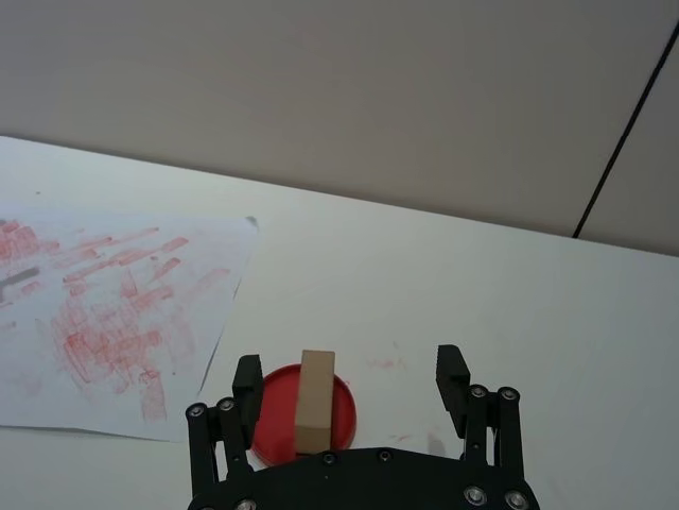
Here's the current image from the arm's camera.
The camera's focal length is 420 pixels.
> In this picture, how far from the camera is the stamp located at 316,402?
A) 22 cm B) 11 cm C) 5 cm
A) 22 cm
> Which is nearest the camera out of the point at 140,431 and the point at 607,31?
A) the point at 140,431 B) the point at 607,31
A) the point at 140,431
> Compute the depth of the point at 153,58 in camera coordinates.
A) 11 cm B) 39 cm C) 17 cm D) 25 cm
B) 39 cm
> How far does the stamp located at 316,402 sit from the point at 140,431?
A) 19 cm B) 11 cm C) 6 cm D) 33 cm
B) 11 cm
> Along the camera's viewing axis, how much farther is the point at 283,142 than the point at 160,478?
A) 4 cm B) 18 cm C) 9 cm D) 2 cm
B) 18 cm
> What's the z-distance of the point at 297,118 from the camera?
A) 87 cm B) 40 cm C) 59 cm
B) 40 cm
